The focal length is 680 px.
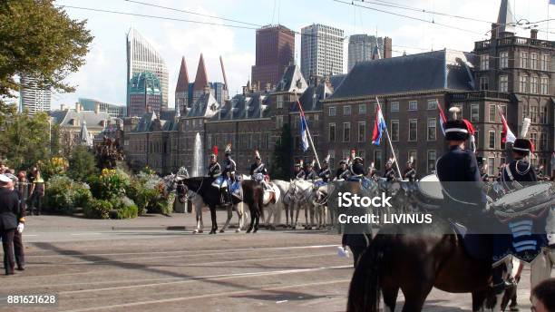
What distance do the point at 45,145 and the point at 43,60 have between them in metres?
47.3

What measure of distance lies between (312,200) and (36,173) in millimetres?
11525

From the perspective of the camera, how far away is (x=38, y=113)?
6281cm

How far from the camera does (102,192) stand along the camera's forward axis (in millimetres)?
29562

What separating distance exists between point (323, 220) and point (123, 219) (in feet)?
28.0

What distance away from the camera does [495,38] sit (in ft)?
248

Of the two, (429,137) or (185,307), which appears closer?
(185,307)

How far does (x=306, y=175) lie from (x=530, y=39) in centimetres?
5414

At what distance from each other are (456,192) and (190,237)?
14.9 m

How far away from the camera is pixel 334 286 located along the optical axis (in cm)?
1304

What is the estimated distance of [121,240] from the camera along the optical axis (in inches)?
790

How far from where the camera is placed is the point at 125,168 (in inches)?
1604

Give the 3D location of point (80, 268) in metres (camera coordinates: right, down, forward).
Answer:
(-4.22, 2.40, 14.45)

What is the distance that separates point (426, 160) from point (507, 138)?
141 feet

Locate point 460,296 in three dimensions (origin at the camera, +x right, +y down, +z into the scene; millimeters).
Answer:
(3320, 2546, 12266)

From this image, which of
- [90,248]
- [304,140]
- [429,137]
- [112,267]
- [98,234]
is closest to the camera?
[112,267]

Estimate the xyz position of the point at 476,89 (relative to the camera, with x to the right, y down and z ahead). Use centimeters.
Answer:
(2250, -753, 7631)

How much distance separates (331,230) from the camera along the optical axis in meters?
25.5

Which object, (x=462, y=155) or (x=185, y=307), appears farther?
(x=185, y=307)

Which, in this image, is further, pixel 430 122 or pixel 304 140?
pixel 430 122

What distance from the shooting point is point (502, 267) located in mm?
8023

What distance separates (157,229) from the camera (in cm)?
2581

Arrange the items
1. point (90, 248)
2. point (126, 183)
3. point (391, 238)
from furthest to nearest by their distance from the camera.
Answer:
1. point (126, 183)
2. point (90, 248)
3. point (391, 238)
